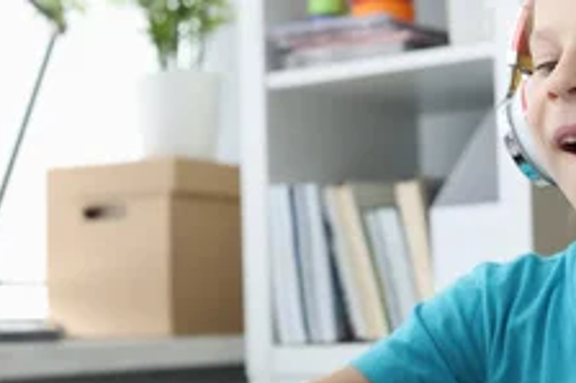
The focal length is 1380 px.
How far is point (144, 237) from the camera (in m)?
2.12
